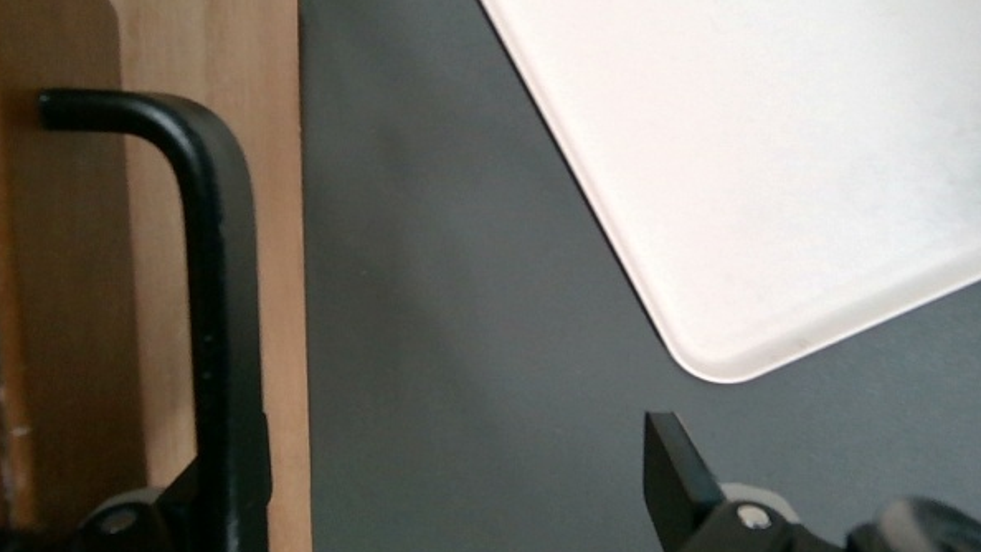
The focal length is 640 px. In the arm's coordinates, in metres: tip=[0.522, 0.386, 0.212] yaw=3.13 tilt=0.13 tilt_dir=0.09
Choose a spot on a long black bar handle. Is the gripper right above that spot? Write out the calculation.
Long black bar handle: at (230, 544)
Where the gripper would land: (526, 239)
Error right in the image ≈ -0.030 m
Error up in the image ≈ 0.001 m
Image right, in the arm's axes = (cos(yaw), sin(yaw)) = (cos(3.13), sin(3.13)) = (-1.000, 0.012)
Image up, in the arm's axes = (-sin(yaw), cos(yaw)) = (-0.012, -1.000)
Move = error right × image right + error up × image up = -0.030 × (-1.000, 0.012) + 0.001 × (-0.012, -1.000) = (0.030, -0.001) m
Goal = tip + move = (0.522, 0.386) + (0.030, -0.001) = (0.552, 0.385) m
Distance to move = √(0.030² + (-0.001)²) = 0.030 m
Lined up (within 0.02 m)? 0.030 ≥ 0.02, so no
